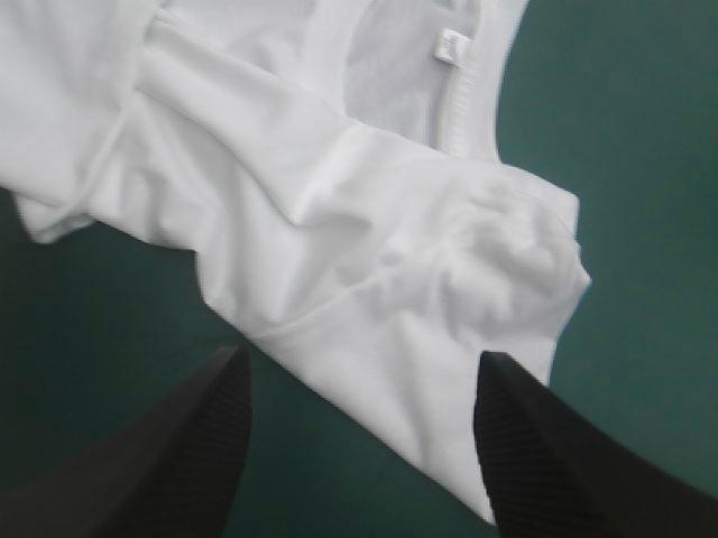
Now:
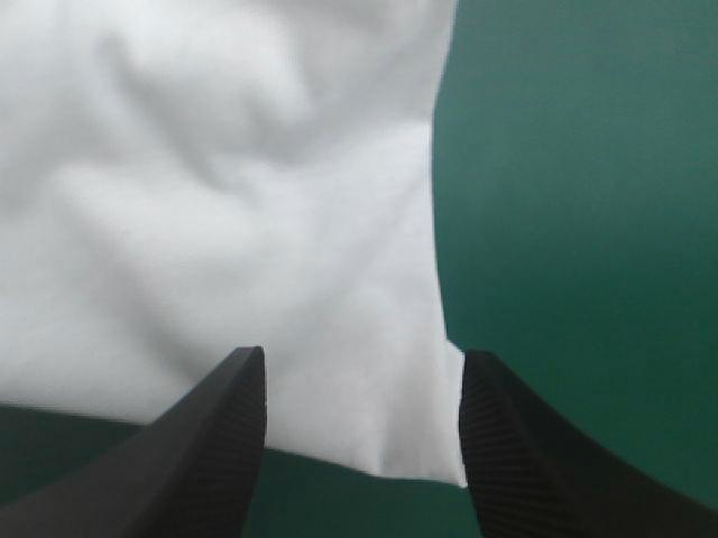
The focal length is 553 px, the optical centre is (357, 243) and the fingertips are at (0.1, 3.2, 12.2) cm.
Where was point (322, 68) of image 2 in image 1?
[522, 304]
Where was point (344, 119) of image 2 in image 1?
[522, 327]
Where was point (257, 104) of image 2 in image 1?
[489, 310]
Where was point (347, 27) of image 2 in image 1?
[536, 291]
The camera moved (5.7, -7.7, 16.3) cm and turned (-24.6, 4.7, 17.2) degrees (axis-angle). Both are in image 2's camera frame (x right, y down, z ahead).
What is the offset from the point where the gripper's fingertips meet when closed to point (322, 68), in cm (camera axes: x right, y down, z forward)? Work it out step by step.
Same point in image 1: (522, 304)
Lens distortion: small
Corrected for the turn = (522, 304) rotated by (24.6, -4.7, -17.2) degrees = (457, 16)
Disparity in x = 457 - 322 = 135 px
Pixels from centre = 457 - 357 = 100 px
Depth = (focal length * move right - pixels from centre * move ahead) / disparity = (553 * 5.7 - 100 * 16.3) / 135 = (3152.1 - 1630) / 135 = 1522.1 / 135 = 11.3 cm
Right of the camera = (x - centre x) * depth / focal length = (322 - 357) * 11.3 / 553 = -0.7 cm
Down from the camera = (y - centre y) * depth / focal length = (68 - 243) * 11.3 / 553 = -3.6 cm
From the fingertips = (right, down, depth) - fingertips = (-0.7, -3.6, 11.3) - (0.1, 3.2, 12.2) = (-0.8, -6.8, -0.9) cm
If I closed now, would that point be between the fingertips? no
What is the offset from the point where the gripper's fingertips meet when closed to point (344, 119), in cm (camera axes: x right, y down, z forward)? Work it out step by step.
Same point in image 1: (522, 327)
Lens distortion: small
Corrected for the turn = (522, 327) rotated by (24.6, -4.7, -17.2) degrees = (461, 41)
Disparity in x = 461 - 344 = 117 px
Pixels from centre = 461 - 357 = 104 px
Depth = (focal length * move right - pixels from centre * move ahead) / disparity = (553 * 5.7 - 104 * 16.3) / 117 = (3152.1 - 1695.2) / 117 = 1456.9 / 117 = 12.5 cm
Right of the camera = (x - centre x) * depth / focal length = (344 - 357) * 12.5 / 553 = -0.3 cm
Down from the camera = (y - centre y) * depth / focal length = (119 - 243) * 12.5 / 553 = -2.8 cm
From the fingertips = (right, down, depth) - fingertips = (-0.3, -2.8, 12.5) - (0.1, 3.2, 12.2) = (-0.4, -6.0, 0.3) cm
If I closed now, would that point be between the fingertips? no
